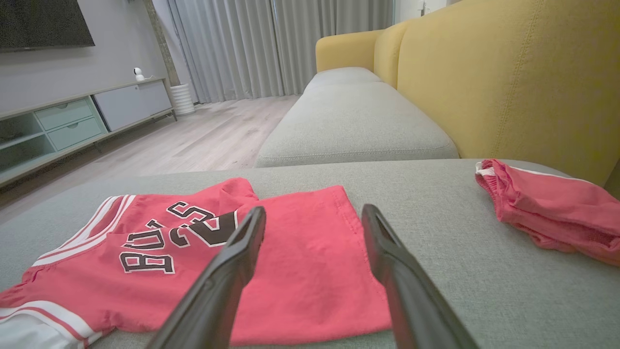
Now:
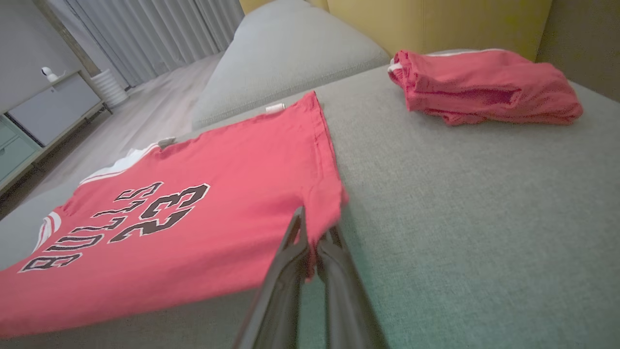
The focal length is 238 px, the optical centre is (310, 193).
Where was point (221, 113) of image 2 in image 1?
[288, 156]
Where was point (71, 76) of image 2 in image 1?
[156, 81]
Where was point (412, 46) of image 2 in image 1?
[484, 146]
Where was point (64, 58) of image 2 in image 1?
[155, 65]
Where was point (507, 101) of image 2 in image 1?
[606, 243]
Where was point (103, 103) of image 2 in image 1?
[172, 110]
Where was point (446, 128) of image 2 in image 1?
[535, 248]
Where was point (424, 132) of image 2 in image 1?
[511, 246]
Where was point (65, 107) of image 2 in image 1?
[140, 104]
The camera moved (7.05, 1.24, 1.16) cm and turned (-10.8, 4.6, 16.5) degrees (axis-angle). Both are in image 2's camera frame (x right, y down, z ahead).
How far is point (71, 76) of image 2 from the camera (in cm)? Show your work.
Match in image 1: (156, 81)
Lens distortion: too large to triangulate
Estimated depth ≈ 214.3 cm
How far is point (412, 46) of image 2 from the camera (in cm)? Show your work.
Match in image 1: (484, 146)
Lens distortion: small
With the camera's turn undone = (484, 146) rotated by (10.8, -4.6, -16.5) degrees = (441, 54)
Disparity in x = 441 - 412 = 29 px
Pixels from centre = 441 - 310 = 131 px
Depth = (focal length × move right - pixels from centre × move ahead) / disparity = (238 × 7.05 - 131 × 1.16) / 29 = (1677.9 - 151.96) / 29 = 1525.94 / 29 = 52.6 cm
